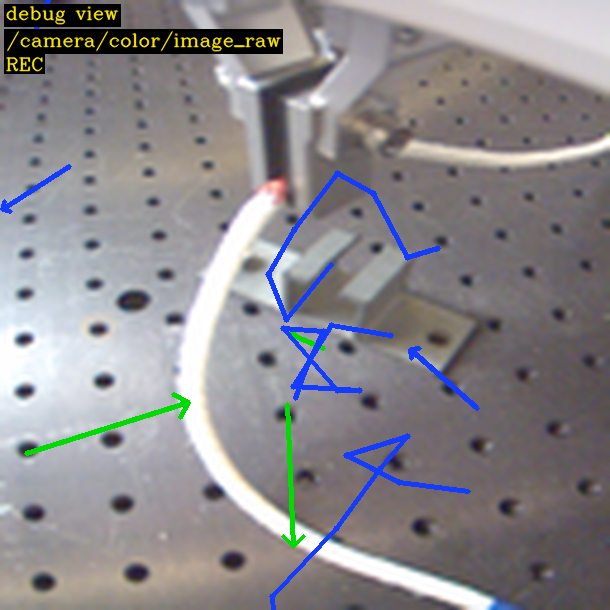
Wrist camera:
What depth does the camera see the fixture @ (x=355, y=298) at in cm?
18.0 cm
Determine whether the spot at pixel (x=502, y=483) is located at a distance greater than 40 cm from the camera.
No
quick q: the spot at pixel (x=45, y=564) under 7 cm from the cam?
No
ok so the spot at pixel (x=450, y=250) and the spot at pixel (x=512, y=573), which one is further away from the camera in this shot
The spot at pixel (x=450, y=250)
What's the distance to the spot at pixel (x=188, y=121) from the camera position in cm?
29.1 cm
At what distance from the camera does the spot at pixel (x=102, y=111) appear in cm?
29.9 cm
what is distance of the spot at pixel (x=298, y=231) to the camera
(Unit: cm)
23.8 cm
